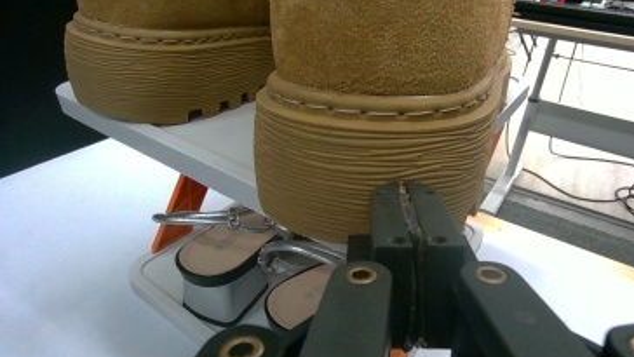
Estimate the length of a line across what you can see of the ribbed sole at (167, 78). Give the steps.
True size ≈ 4.5 cm
Edge pixels: (165, 122), (171, 31)
Size in the image = √((171 − 165)² + (122 − 31)²) = 91 px
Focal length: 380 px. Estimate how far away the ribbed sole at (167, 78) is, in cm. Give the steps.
Distance from the camera = focal length × true size / size in the image = 380 × 4.5 / 91 = 18.8 cm
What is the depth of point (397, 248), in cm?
7.5
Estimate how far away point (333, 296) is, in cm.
6.4
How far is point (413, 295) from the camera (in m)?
0.079
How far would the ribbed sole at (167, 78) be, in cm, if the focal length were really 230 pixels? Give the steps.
Distance from the camera = focal length × true size / size in the image = 230 × 4.5 / 91 = 11.4 cm
